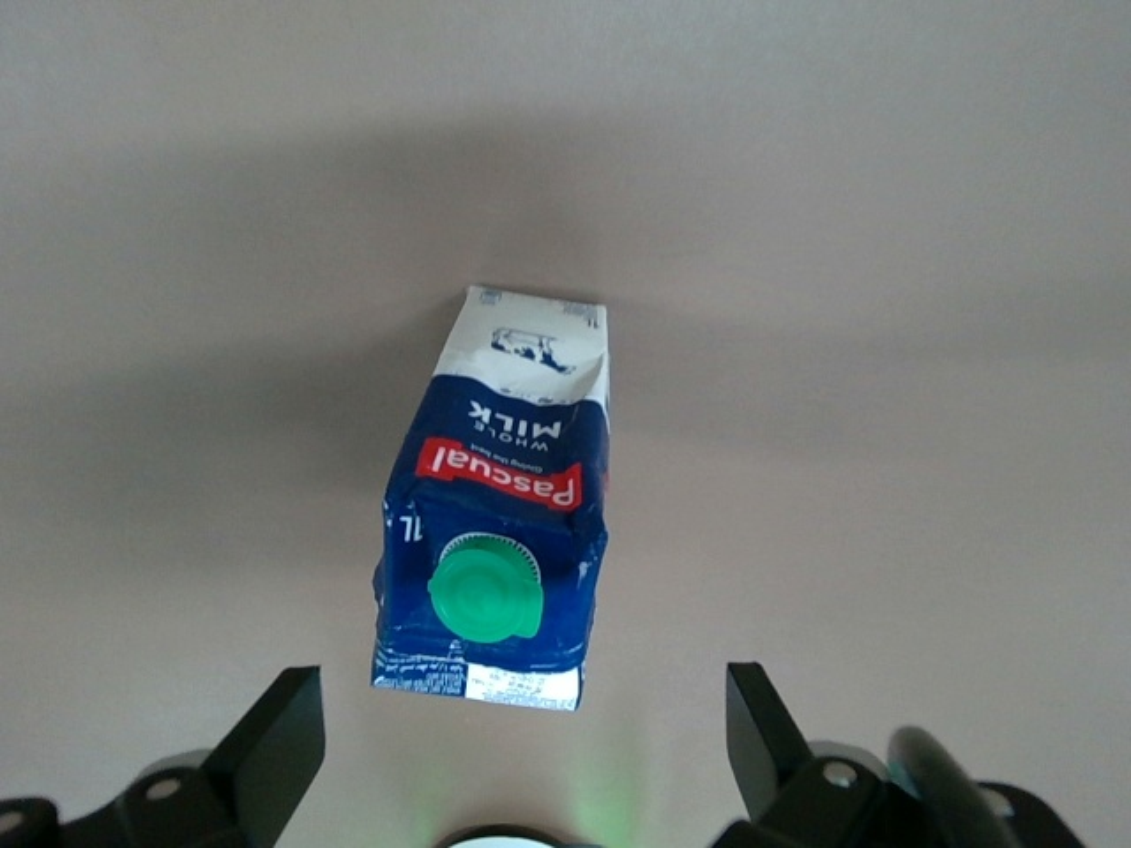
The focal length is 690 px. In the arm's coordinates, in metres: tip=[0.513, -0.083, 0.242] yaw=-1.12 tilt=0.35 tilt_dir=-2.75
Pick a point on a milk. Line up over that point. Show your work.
Milk: at (495, 530)
Going straight down, the gripper lands at: (534, 560)
Error right in the image: about -0.012 m
Error up in the image: about 0.003 m
Image right, in the arm's axes = (cos(yaw), sin(yaw)) = (cos(-1.12), sin(-1.12)) = (0.436, -0.900)
Image up, in the arm's axes = (-sin(yaw), cos(yaw)) = (0.900, 0.436)
Move = error right * image right + error up * image up = -0.012 * (0.436, -0.900) + 0.003 * (0.900, 0.436) = (-0.003, 0.012) m
New position = tip + move = (0.513, -0.083) + (-0.003, 0.012) = (0.510, -0.071) m
Distance to move = sqrt((-0.003)^2 + 0.012^2) = 0.012 m
Already lined up (within 0.02 m)? 0.012 < 0.02, so yes
